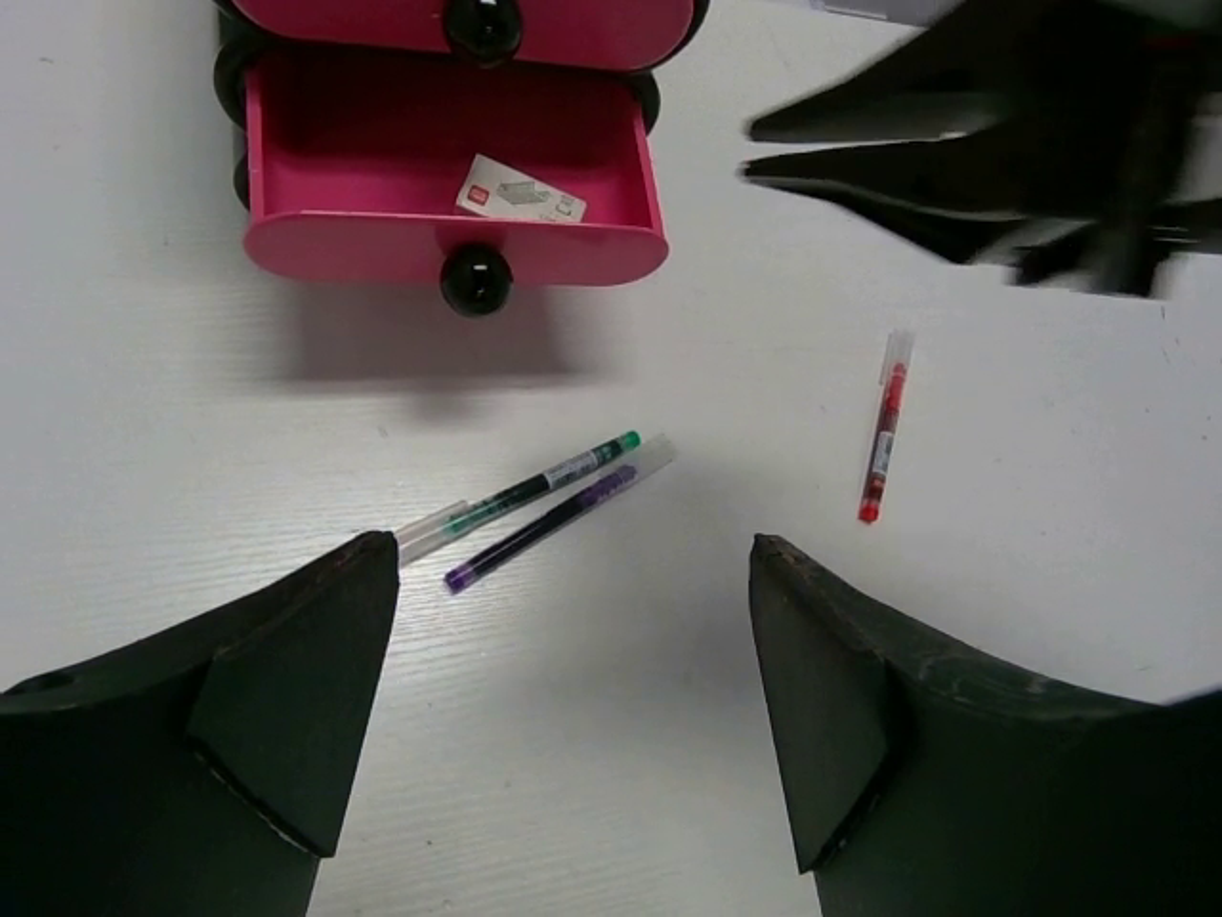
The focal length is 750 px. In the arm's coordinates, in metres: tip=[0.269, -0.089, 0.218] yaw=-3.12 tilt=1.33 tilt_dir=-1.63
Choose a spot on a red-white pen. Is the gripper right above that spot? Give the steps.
Red-white pen: at (902, 342)
Spot straight below the gripper: (439, 694)
Error right in the image ≈ 0.280 m
Error up in the image ≈ 0.233 m
Image right, in the arm's axes = (cos(yaw), sin(yaw)) = (cos(-3.12), sin(-3.12)) = (-1.000, -0.022)
Image up, in the arm's axes = (-sin(yaw), cos(yaw)) = (0.022, -1.000)
Move = error right × image right + error up × image up = 0.280 × (-1.000, -0.022) + 0.233 × (0.022, -1.000) = (-0.275, -0.239) m
New position = tip + move = (0.269, -0.089) + (-0.275, -0.239) = (-0.006, -0.328) m
Length of the move = √((-0.275)² + (-0.239)²) = 0.364 m
Lined up (within 0.02 m)? 0.364 ≥ 0.02, so no
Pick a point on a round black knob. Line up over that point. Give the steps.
Round black knob: at (478, 277)
Spot straight below the gripper: (439, 694)
Error right in the image ≈ -0.010 m, ignoring height (the point only appears right of the landing spot because of the viewpoint)
Error up in the image ≈ 0.147 m
Image right, in the arm's axes = (cos(yaw), sin(yaw)) = (cos(-3.12), sin(-3.12)) = (-1.000, -0.022)
Image up, in the arm's axes = (-sin(yaw), cos(yaw)) = (0.022, -1.000)
Move = error right × image right + error up × image up = -0.010 × (-1.000, -0.022) + 0.147 × (0.022, -1.000) = (0.013, -0.147) m
New position = tip + move = (0.269, -0.089) + (0.013, -0.147) = (0.282, -0.236) m
Length of the move = √(0.013² + (-0.147)²) = 0.148 m
Lined up before moving (within 0.02 m)? 0.148 ≥ 0.02, so no
